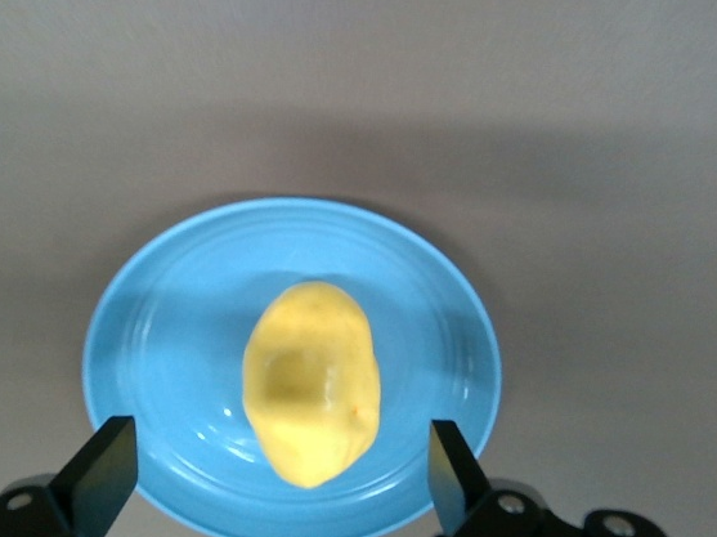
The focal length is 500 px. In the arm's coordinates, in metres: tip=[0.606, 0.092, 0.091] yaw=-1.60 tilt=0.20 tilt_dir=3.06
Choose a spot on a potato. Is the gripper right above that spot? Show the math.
Potato: at (310, 379)
Going straight down, the gripper lands at: (292, 370)
Error right in the picture ≈ 0.007 m
Error up in the picture ≈ -0.004 m
Picture right, in the arm's axes = (cos(yaw), sin(yaw)) = (cos(-1.60), sin(-1.60)) = (-0.029, -1.000)
Picture up, in the arm's axes = (-sin(yaw), cos(yaw)) = (1.000, -0.029)
Move = error right * picture right + error up * picture up = 0.007 * (-0.029, -1.000) + (-0.004) * (1.000, -0.029) = (-0.004, -0.007) m
New position = tip + move = (0.606, 0.092) + (-0.004, -0.007) = (0.602, 0.085) m
Length of the move = sqrt((-0.004)^2 + (-0.007)^2) = 0.008 m
Lined up (within 0.02 m)? 0.008 < 0.02, so yes
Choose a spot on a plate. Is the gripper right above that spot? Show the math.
Plate: at (148, 350)
Going straight down, the gripper lands at: (292, 370)
Error right in the picture ≈ -0.075 m
Error up in the picture ≈ -0.016 m (measured in the arm's xy plane; from this camera angle, the point appears above the landing spot)
Picture right, in the arm's axes = (cos(yaw), sin(yaw)) = (cos(-1.60), sin(-1.60)) = (-0.029, -1.000)
Picture up, in the arm's axes = (-sin(yaw), cos(yaw)) = (1.000, -0.029)
Move = error right * picture right + error up * picture up = -0.075 * (-0.029, -1.000) + (-0.016) * (1.000, -0.029) = (-0.014, 0.075) m
New position = tip + move = (0.606, 0.092) + (-0.014, 0.075) = (0.592, 0.167) m
Length of the move = sqrt((-0.014)^2 + 0.075^2) = 0.076 m
Lined up (within 0.02 m)? 0.076 >= 0.02, so no
